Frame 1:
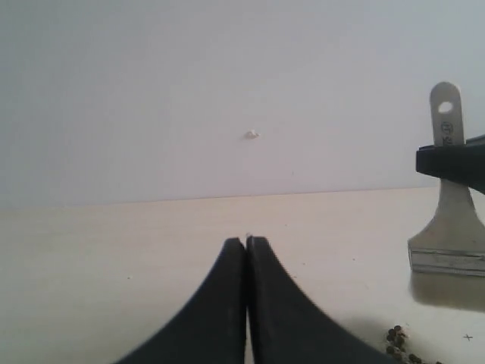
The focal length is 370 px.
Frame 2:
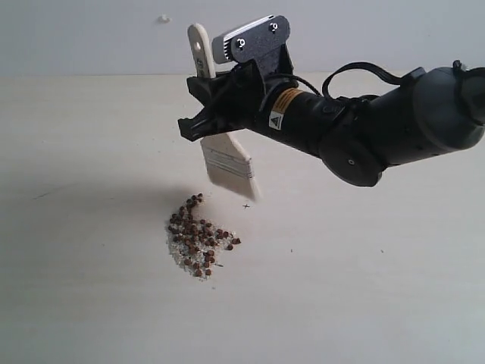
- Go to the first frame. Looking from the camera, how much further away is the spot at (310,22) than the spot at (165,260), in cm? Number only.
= 9.4
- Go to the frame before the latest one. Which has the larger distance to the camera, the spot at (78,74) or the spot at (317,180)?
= spot at (317,180)
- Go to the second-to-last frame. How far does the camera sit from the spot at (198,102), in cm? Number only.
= 63.7
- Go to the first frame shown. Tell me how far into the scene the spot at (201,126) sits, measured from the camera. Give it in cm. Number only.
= 65.5
